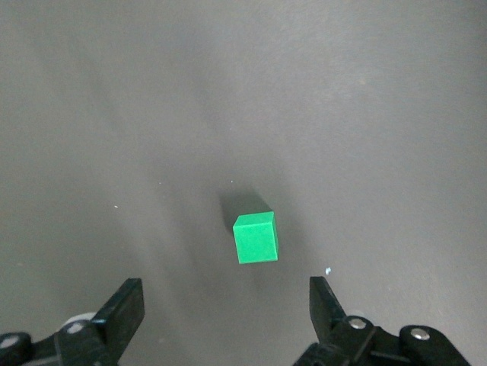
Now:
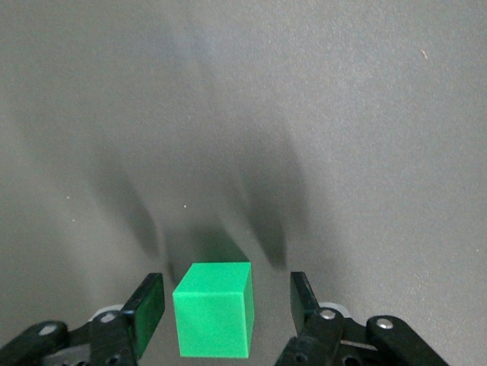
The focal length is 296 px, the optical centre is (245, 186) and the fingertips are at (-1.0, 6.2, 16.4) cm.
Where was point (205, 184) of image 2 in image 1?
[242, 167]
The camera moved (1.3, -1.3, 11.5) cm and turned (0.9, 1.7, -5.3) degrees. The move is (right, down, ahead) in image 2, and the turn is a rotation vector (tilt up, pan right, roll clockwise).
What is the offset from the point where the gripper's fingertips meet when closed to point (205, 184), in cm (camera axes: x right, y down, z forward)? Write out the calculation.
In image 1: (242, 167)
Lens distortion: small
Without the rotation = (242, 167) rotated by (-0.9, -1.7, 5.3) degrees = (235, 171)
Parallax in x = 235 - 205 = 30 px
Pixels from centre = 235 - 245 = -10 px
Depth = (focal length · move right - pixels from centre · move ahead) / parallax = (296 · 1.3 - (-10) · 11.5) / 30 = (384.8 - (-115)) / 30 = 499.8 / 30 = 16.7 cm
Right of the camera = (x - centre x) · depth / focal length = (205 - 245) · 16.7 / 296 = -2.3 cm
Down from the camera = (y - centre y) · depth / focal length = (184 - 186) · 16.7 / 296 = -0.1 cm
Offset = (right, down, depth) - fingertips = (-2.3, -0.1, 16.7) - (-1.0, 6.2, 16.4) = (-1.3, -6.3, 0.3) cm
If I closed now, would that point be between the fingertips? no
